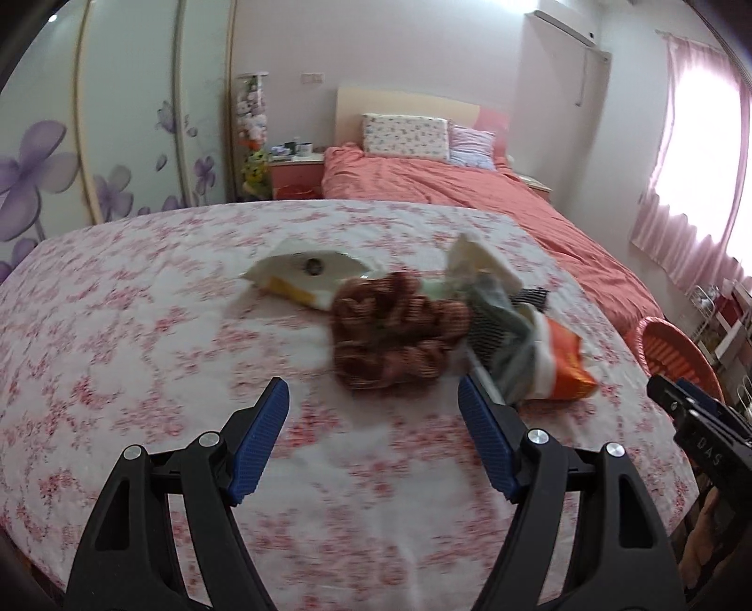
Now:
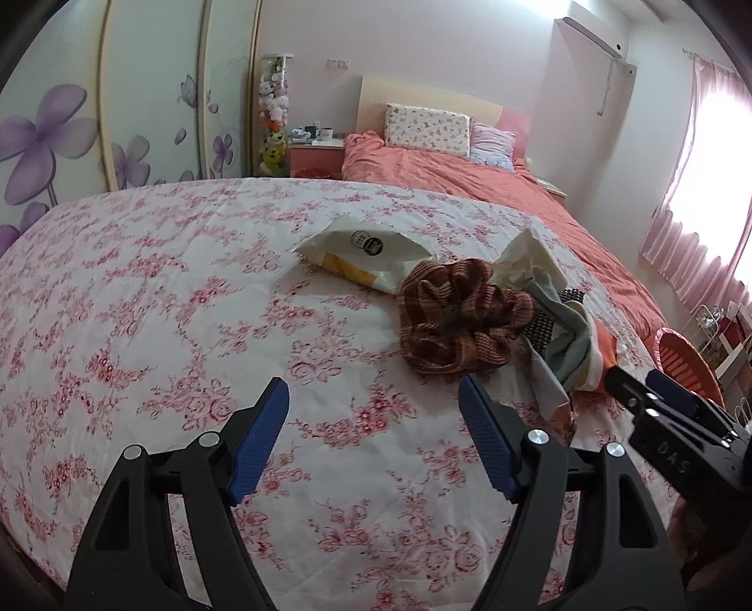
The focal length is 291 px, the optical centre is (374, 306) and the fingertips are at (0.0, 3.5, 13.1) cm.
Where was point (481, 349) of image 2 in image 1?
[409, 363]
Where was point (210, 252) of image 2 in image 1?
[174, 282]
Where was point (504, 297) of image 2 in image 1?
[433, 308]
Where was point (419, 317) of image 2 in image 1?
[344, 335]
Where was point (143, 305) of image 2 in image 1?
[116, 335]
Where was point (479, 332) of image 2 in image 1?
[406, 346]
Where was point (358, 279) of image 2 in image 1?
[301, 300]
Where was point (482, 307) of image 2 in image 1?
[408, 321]
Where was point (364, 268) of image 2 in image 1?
[305, 289]
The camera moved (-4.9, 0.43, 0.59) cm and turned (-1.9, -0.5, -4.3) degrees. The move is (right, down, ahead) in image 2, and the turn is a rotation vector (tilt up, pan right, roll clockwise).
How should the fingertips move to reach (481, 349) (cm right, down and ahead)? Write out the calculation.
Same point in image 1: (409, 363)
Lens distortion: too large to triangulate
Depth by eye ≈ 18.3 cm
Right of the camera ≈ 7.2 cm
Down from the camera ≈ 2.9 cm
Offset = (right, down, depth) - fingertips = (7.2, 2.9, 18.3) - (0.0, 3.5, 13.1) = (7.2, -0.6, 5.2) cm
Between the fingers? no
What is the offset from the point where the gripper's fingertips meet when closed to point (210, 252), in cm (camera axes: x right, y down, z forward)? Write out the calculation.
Same point in image 1: (174, 282)
Lens distortion: too large to triangulate
Depth by eye ≈ 26.8 cm
Right of the camera ≈ -17.2 cm
Down from the camera ≈ -5.7 cm
Offset = (right, down, depth) - fingertips = (-17.2, -5.7, 26.8) - (0.0, 3.5, 13.1) = (-17.2, -9.2, 13.7) cm
Between the fingers? no
